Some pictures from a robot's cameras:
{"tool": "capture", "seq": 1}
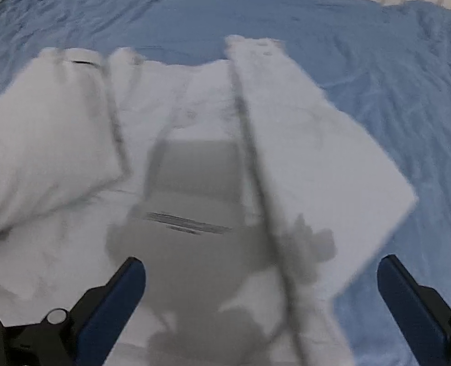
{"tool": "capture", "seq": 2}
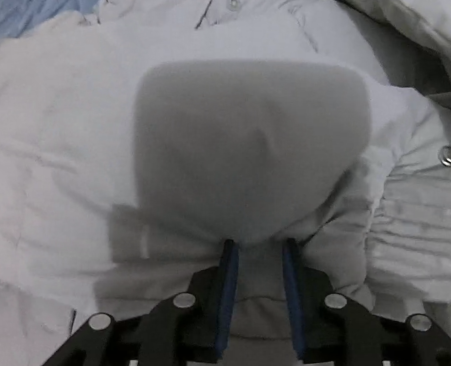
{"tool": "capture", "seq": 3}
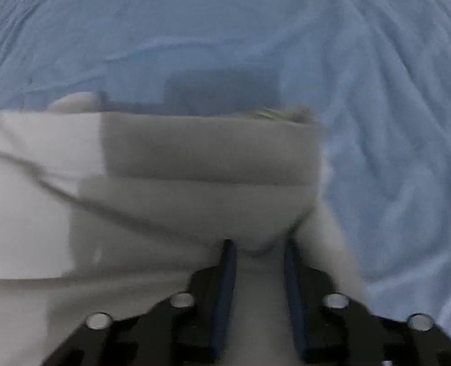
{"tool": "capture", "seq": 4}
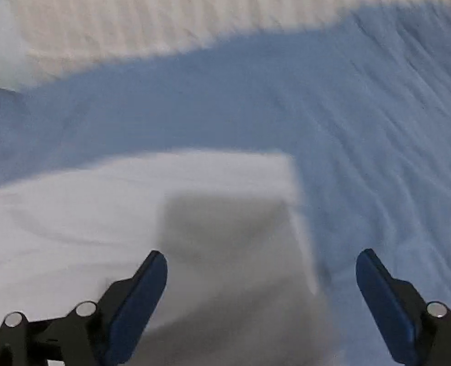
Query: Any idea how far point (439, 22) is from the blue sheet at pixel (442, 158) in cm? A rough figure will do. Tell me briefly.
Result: 68 cm or so.
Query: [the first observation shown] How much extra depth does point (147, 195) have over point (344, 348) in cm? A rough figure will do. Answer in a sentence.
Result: It's 11 cm farther away.
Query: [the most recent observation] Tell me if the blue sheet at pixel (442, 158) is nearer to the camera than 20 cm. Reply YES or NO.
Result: NO
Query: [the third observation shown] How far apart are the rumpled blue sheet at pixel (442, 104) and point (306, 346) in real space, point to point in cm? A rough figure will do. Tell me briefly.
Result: Around 23 cm, point to point.
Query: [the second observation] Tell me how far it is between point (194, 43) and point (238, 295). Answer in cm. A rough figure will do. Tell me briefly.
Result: About 12 cm apart.
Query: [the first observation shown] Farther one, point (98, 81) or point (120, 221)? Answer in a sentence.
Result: Point (98, 81) is further away.
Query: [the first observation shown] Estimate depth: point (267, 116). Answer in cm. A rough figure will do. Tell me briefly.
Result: Close to 28 cm.
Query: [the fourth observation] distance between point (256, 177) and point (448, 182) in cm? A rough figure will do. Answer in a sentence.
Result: They're about 25 cm apart.
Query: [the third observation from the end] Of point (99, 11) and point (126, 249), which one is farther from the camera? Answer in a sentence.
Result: Point (99, 11) is further away.
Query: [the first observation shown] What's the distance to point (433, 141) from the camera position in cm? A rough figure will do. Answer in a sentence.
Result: I'd estimate 37 cm.
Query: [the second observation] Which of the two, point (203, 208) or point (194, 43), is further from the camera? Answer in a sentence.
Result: Point (194, 43) is further away.
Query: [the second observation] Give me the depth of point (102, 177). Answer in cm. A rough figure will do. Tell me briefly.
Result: Approximately 11 cm.
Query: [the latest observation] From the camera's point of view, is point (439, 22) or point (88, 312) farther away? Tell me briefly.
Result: Point (439, 22), by depth.
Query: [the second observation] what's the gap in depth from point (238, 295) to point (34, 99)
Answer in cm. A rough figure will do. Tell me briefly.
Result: Estimated 3 cm.
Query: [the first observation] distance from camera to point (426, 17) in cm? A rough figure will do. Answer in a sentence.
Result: It's about 65 cm away.
